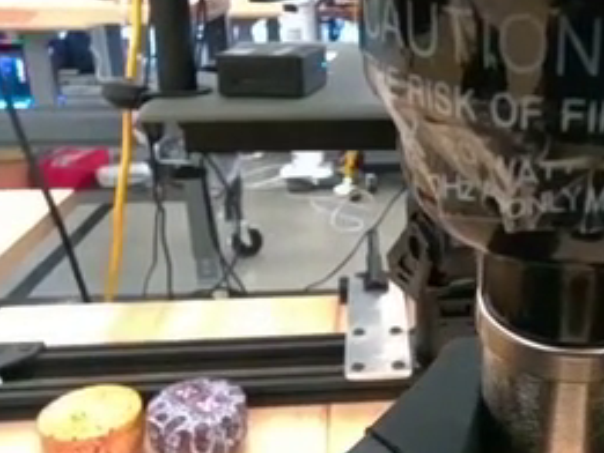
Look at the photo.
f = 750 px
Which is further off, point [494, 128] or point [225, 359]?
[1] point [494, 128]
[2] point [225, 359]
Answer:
[2]
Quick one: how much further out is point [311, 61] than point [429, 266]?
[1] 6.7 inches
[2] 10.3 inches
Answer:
[1]
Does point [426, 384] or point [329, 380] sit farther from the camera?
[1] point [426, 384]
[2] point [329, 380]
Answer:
[2]
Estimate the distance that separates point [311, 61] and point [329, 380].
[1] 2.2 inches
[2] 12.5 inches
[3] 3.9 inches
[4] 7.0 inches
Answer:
[2]
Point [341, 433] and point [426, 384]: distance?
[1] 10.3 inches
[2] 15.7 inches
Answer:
[2]
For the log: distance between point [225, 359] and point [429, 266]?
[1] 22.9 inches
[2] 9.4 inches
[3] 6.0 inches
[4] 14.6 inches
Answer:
[3]
